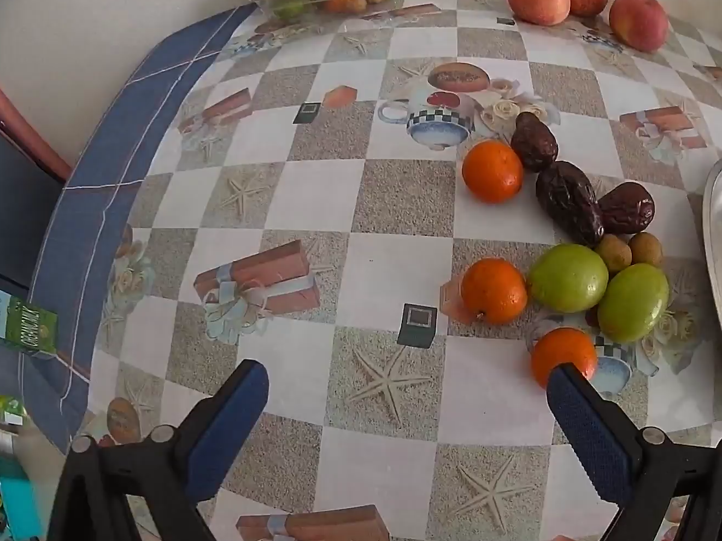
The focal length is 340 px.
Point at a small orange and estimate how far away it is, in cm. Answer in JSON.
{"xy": [491, 166], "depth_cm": 18.9}
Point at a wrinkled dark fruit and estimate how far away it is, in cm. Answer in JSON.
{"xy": [564, 191], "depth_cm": 17.8}
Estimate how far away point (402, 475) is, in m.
0.161
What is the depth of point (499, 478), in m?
0.154
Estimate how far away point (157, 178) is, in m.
0.265
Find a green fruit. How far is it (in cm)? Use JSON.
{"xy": [570, 277], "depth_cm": 15.7}
